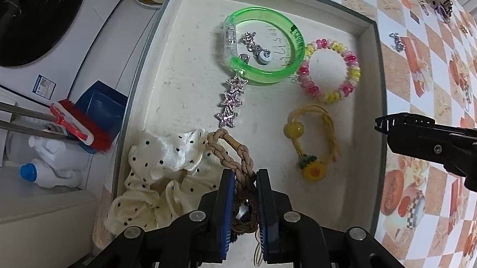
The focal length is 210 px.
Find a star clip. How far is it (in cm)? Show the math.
Position in the image: (231, 101)
Opposite edges: (221, 99), (241, 105)
Size in the image = √((241 − 221)² + (105 − 99)²) = 21 px
True size ≈ 1.7 cm
Depth = focal length × true size ÷ size in the image = 210 × 1.7 ÷ 21 = 17.0 cm
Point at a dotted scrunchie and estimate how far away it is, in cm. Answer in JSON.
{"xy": [161, 178], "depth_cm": 13.5}
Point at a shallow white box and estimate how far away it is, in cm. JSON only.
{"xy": [377, 78], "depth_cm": 17.8}
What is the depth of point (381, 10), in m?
0.24
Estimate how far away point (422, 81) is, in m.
0.23
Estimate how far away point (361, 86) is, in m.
0.20
